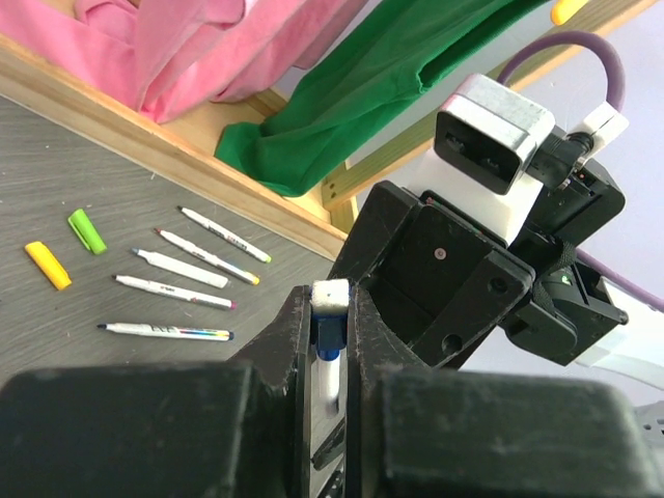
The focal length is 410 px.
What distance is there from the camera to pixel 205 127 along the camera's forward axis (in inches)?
21.39

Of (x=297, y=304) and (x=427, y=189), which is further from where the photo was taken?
(x=427, y=189)

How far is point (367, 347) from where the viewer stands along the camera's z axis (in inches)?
3.54

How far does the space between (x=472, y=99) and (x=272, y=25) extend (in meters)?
0.324

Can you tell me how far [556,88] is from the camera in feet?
1.889

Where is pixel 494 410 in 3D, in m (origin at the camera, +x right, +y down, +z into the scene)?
(0.013, 0.013, 0.032)

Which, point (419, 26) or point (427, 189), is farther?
point (419, 26)

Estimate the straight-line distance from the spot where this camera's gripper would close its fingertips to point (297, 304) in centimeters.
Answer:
2.8

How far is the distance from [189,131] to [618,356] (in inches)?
19.76

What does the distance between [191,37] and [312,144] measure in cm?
17.4

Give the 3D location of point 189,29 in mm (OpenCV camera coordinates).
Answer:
(-120, -186, 339)

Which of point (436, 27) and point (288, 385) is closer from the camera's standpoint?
point (288, 385)

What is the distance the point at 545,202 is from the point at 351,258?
0.402ft

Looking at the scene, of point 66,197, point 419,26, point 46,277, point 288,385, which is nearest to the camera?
point 288,385

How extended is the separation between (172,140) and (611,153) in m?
0.582

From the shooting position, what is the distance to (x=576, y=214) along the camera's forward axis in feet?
0.784

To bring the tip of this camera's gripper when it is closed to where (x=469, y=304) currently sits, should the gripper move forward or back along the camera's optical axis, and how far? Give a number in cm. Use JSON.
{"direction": "forward", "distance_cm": 2.7}

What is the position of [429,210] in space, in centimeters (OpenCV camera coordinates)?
(4.5, -1.9, 18.8)

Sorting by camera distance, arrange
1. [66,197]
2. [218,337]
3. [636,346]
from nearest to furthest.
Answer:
[636,346], [66,197], [218,337]

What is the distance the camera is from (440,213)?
7.32 inches

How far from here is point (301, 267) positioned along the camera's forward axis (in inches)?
23.02

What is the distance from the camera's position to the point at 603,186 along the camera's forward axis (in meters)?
0.225

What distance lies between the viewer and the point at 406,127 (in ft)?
2.192

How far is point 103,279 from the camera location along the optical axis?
356mm

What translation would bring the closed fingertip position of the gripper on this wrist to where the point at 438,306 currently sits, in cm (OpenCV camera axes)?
(5.2, 0.9, 4.3)

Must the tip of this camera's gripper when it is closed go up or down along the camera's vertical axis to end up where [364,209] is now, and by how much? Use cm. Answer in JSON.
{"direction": "up", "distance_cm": 3.7}

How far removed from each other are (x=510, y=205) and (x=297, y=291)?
11.0 cm
